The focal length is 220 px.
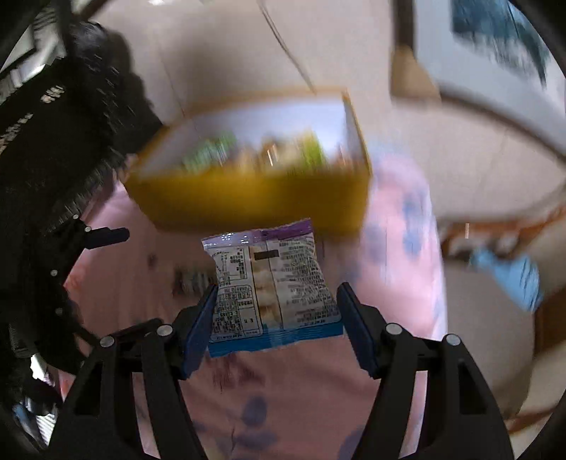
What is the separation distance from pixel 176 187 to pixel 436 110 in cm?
48.6

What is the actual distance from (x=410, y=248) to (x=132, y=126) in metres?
0.620

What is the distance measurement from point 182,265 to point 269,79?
0.374 meters

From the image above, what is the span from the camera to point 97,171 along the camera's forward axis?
15.34 inches

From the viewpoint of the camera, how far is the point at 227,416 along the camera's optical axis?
0.168 meters

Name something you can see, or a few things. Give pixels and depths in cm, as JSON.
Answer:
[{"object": "pink floral cloth-covered table", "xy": [399, 226], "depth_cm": 27.4}]

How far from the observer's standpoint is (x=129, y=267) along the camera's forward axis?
0.984ft

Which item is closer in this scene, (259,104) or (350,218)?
(350,218)

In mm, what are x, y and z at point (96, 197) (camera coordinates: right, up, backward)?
(-465, 86, -398)

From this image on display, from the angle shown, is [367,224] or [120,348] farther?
[367,224]

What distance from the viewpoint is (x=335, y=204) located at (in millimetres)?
222

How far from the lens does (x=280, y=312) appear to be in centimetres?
10.7

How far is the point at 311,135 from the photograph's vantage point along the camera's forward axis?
38.4 centimetres

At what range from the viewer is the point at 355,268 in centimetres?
25.3

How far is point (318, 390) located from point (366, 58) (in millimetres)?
496

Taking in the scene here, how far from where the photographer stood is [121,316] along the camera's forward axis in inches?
9.78

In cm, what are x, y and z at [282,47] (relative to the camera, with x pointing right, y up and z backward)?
(0.3, 33.7, -29.2)

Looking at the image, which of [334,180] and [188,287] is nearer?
[334,180]
